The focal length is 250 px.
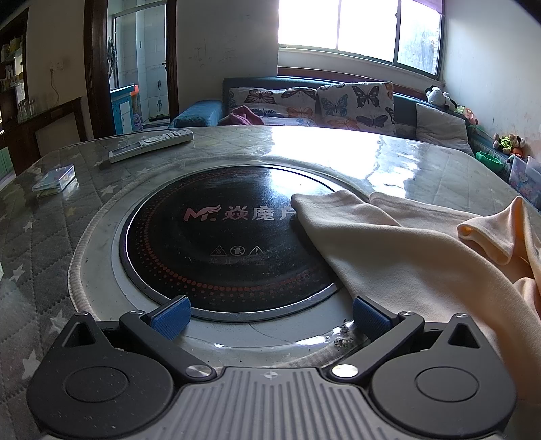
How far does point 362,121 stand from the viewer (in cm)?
162.9

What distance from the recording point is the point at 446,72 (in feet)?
6.574

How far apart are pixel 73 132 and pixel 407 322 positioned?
2.582 meters

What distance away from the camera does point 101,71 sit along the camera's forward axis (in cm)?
148.7

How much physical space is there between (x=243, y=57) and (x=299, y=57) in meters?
0.827

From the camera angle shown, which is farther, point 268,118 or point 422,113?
point 422,113

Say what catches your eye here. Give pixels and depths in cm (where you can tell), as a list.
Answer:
- remote control (150, 146): 37.5 cm
- cream garment (399, 250): 17.5 cm
- black induction cooktop (216, 244): 20.8 cm
- round worktop (51, 237)
- small box (56, 178)

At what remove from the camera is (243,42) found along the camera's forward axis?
1.464m

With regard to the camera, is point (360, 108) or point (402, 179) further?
point (360, 108)

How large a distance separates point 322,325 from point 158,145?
0.390 m

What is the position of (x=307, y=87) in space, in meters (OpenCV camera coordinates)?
(0.258, -1.077, 1.581)

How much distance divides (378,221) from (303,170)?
0.142 m

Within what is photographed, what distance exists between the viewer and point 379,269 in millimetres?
173

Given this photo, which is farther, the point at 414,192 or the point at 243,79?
the point at 243,79

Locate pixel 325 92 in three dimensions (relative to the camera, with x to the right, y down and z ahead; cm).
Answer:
(38.4, -103.0, 156.4)

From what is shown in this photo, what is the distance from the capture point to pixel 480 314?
4.66 inches

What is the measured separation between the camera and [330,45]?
2.058m

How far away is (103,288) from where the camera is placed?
0.522 feet
